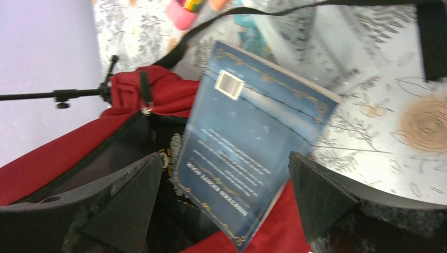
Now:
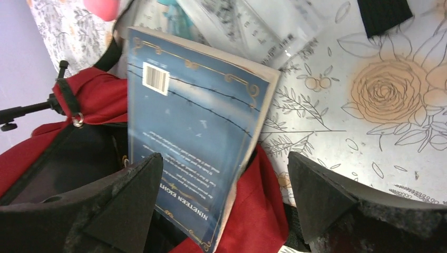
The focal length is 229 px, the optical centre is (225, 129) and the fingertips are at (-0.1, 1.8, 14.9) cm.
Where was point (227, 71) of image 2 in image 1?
[299, 89]
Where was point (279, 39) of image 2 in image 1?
[344, 71]
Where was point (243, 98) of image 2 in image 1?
[310, 112]
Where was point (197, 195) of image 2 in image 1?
[241, 191]
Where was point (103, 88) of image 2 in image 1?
[174, 85]
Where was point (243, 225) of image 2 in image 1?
[283, 224]
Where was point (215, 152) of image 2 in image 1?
[271, 154]
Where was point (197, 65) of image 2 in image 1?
[273, 79]
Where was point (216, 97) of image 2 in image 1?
[284, 109]
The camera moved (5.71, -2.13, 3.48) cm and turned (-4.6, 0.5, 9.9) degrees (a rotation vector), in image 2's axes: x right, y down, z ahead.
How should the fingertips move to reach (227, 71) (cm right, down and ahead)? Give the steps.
Match in image 1: (299, 89)
Lens distortion: small
With the camera's turn undone = (299, 89) rotated by (4.6, -0.5, -9.9) degrees = (289, 58)
Shift in x = 289 − 227 = 62 px
Pixels from centre = 289 − 225 = 64 px
Depth = (focal length × move right − pixels from centre × move ahead) / shift = (229 × 5.71 − 64 × 3.48) / 62 = (1307.59 − 222.72) / 62 = 1084.87 / 62 = 17.5 cm
Right of the camera = (x − centre x) × depth / focal length = (227 − 225) × 17.5 / 229 = 0.2 cm
Down from the camera = (y − centre y) × depth / focal length = (71 − 129) × 17.5 / 229 = -4.4 cm
Offset = (right, down, depth) − fingertips = (0.2, -4.4, 17.5) − (-0.1, 1.8, 14.9) = (0.3, -6.2, 2.6) cm
Would closing now pinch that exact spot? no
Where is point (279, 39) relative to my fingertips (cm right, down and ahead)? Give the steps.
Match in image 1: (344, 71)
Lens distortion: small
With the camera's turn undone = (344, 71) rotated by (4.6, -0.5, -9.9) degrees = (331, 31)
Shift in x = 331 − 279 = 52 px
Pixels from centre = 331 − 225 = 106 px
Depth = (focal length × move right − pixels from centre × move ahead) / shift = (229 × 5.71 − 106 × 3.48) / 52 = (1307.59 − 368.88) / 52 = 938.71 / 52 = 18.1 cm
Right of the camera = (x − centre x) × depth / focal length = (279 − 225) × 18.1 / 229 = 4.3 cm
Down from the camera = (y − centre y) × depth / focal length = (39 − 129) × 18.1 / 229 = -7.1 cm
Offset = (right, down, depth) − fingertips = (4.3, -7.1, 18.1) − (-0.1, 1.8, 14.9) = (4.4, -8.9, 3.2) cm
Would closing now pinch that exact spot? no
